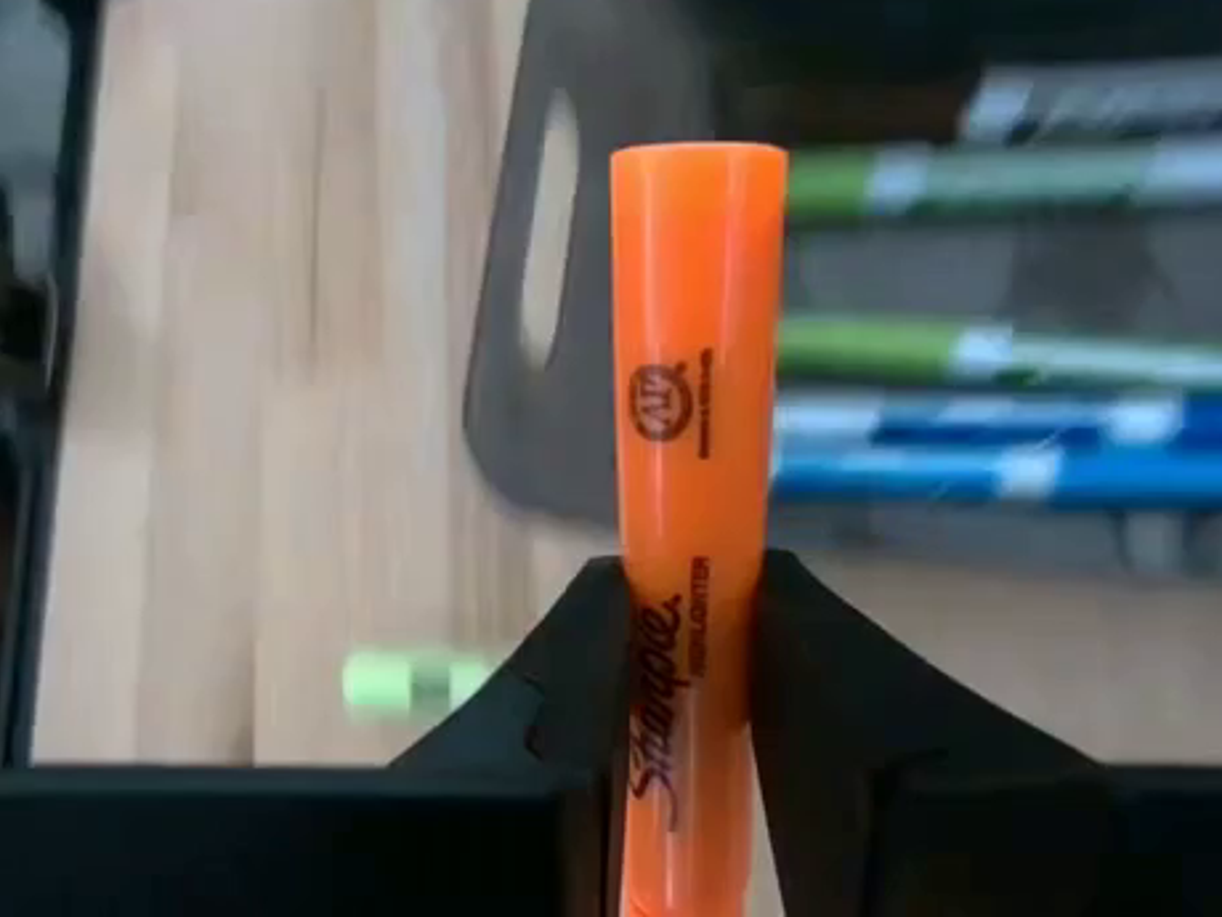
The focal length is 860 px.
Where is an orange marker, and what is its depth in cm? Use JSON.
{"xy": [697, 360], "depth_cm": 8.2}
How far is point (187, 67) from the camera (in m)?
0.33
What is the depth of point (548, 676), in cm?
7.2
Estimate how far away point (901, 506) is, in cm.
19.9
